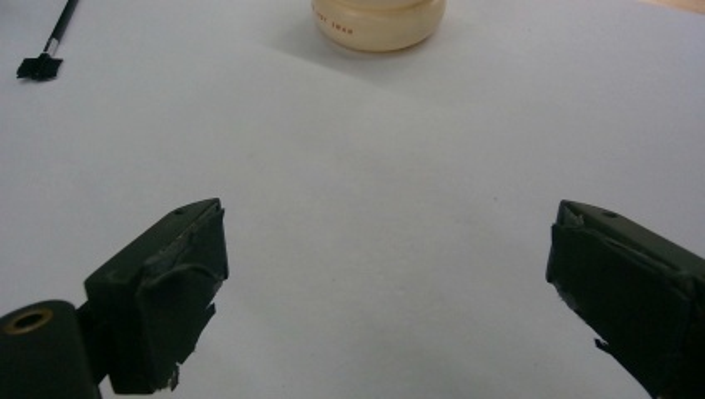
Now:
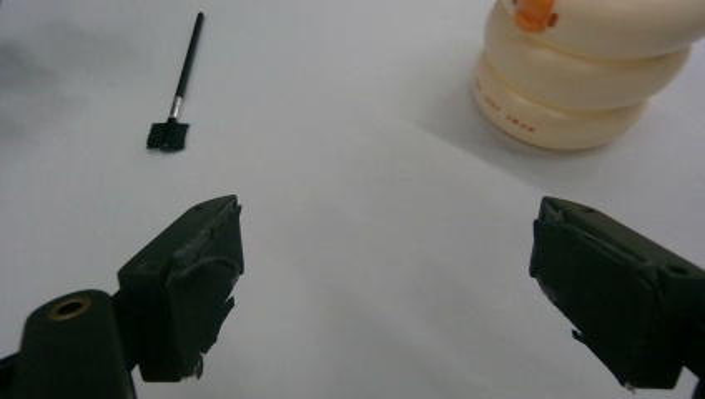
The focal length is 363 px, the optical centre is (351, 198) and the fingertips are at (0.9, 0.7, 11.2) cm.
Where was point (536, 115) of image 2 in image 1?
[364, 23]
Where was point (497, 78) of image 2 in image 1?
out of view
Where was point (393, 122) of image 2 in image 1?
[248, 45]
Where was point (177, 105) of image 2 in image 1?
[51, 44]
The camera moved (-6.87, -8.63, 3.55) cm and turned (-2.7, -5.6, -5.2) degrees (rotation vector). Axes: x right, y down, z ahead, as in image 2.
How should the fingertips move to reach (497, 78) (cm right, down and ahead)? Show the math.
Same point in image 1: out of view, so can't triangulate
Estimated depth ≈ 21.1 cm
Right of the camera = (x − centre x) × depth ÷ focal length = (497 − 351) × 21.1 ÷ 363 = 8.5 cm
Down from the camera = (y − centre y) × depth ÷ focal length = (78 − 198) × 21.1 ÷ 363 = -7.0 cm
From the fingertips = (right, down, depth) − fingertips = (8.5, -7.0, 21.1) − (0.9, 0.7, 11.2) = (7.6, -7.7, 9.9) cm
Between the fingers? no
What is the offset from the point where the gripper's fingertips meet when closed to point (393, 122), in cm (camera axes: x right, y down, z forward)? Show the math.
Same point in image 1: (248, 45)
Lens distortion: small
Corrected for the turn = (248, 45) rotated by (2.7, 5.6, 5.2) degrees = (299, 21)
Shift in y = 21 − 122 = -101 px
Pixels from centre = 21 − 198 = -177 px
Depth = (focal length × move down − pixels from centre × move ahead) ÷ shift = (363 × (-8.63) − (-177) × 3.55) ÷ (-101) = (-3132.69 − (-628.35)) ÷ (-101) = -2504.34 ÷ (-101) = 24.8 cm
Right of the camera = (x − centre x) × depth ÷ focal length = (393 − 351) × 24.8 ÷ 363 = 2.9 cm
Down from the camera = (y − centre y) × depth ÷ focal length = (122 − 198) × 24.8 ÷ 363 = -5.2 cm
From the fingertips = (right, down, depth) − fingertips = (2.9, -5.2, 24.8) − (0.9, 0.7, 11.2) = (2.0, -5.9, 13.6) cm
Between the fingers? no
